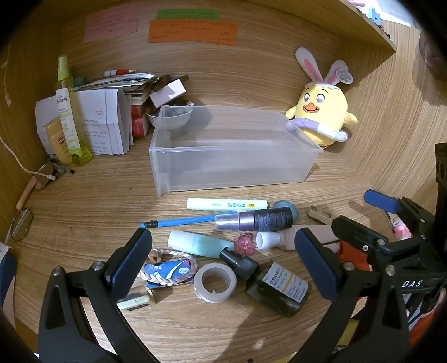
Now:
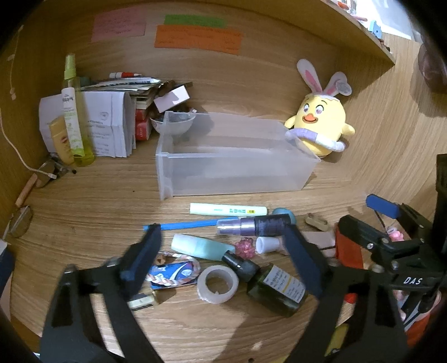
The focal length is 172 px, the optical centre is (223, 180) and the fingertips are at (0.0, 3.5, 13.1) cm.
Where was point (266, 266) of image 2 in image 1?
[266, 263]
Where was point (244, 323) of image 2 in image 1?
[243, 323]
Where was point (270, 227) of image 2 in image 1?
[270, 222]
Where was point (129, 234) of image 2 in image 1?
[127, 233]
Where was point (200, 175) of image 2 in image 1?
[198, 169]
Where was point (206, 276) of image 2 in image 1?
[202, 275]
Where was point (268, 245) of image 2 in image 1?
[269, 240]
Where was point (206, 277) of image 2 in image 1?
[203, 275]
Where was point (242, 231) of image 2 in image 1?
[241, 226]
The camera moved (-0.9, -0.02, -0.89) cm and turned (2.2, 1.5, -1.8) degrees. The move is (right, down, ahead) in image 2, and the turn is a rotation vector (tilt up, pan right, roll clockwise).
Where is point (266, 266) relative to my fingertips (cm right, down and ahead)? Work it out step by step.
In image 1: (266, 263)
Lens distortion: too large to triangulate
Estimated depth ≈ 14.8 cm
Right of the camera ≈ 4.2 cm
Down from the camera ≈ 8.3 cm
Offset = (right, down, depth) - fingertips = (4.2, 8.3, 14.8) - (0.0, 3.5, 13.1) = (4.2, 4.8, 1.7) cm
Would closing now pinch that exact spot? no
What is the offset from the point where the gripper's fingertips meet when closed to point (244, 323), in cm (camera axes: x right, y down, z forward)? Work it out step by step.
In image 1: (243, 323)
Lens distortion: too large to triangulate
Estimated depth ≈ 12.7 cm
Right of the camera ≈ 2.1 cm
Down from the camera ≈ 14.3 cm
Offset = (right, down, depth) - fingertips = (2.1, 14.3, 12.7) - (0.0, 3.5, 13.1) = (2.1, 10.8, -0.4) cm
Would closing now pinch that exact spot? no
